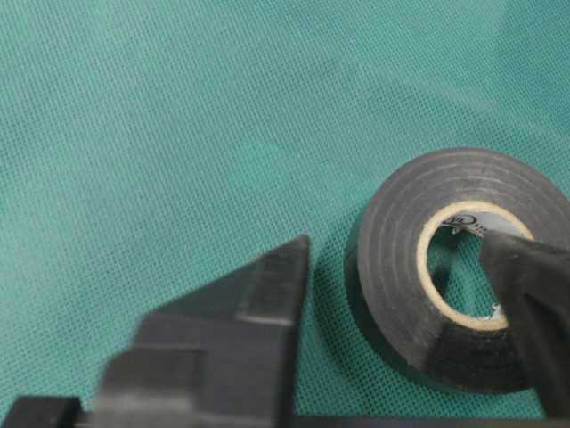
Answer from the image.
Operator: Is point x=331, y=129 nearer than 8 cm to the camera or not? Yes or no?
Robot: No.
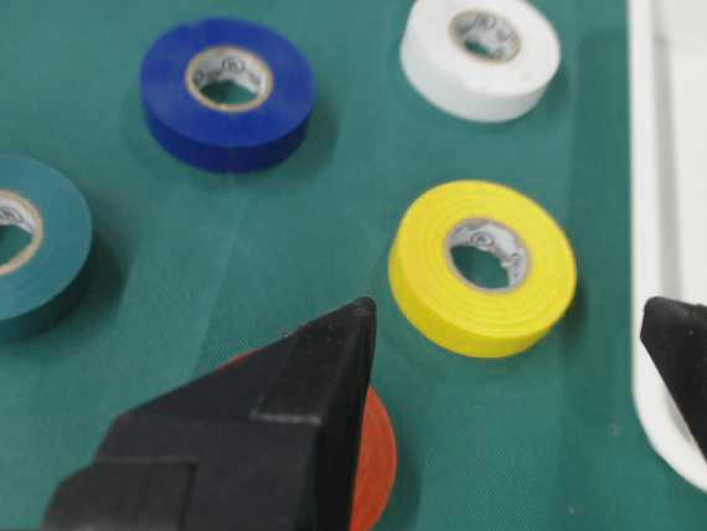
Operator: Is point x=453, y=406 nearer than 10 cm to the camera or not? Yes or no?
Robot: No.
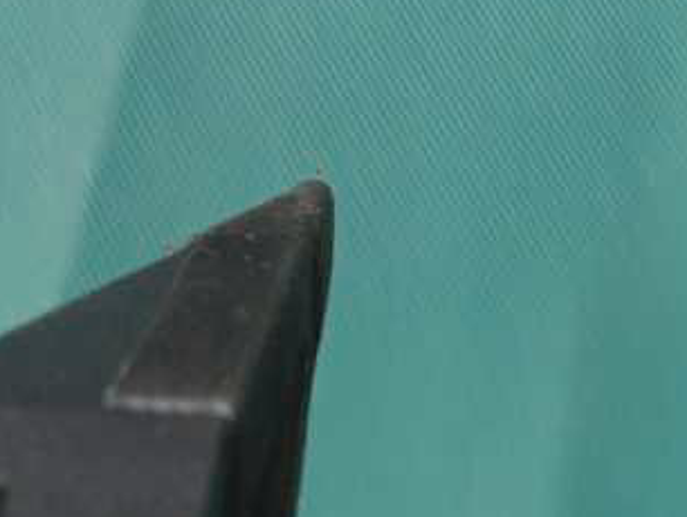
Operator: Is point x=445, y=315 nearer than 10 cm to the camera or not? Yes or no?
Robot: No.
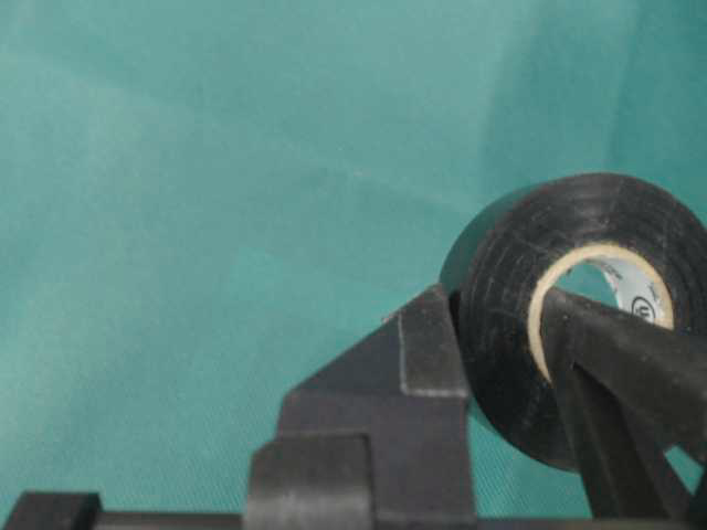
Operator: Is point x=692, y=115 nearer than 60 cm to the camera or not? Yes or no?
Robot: Yes.
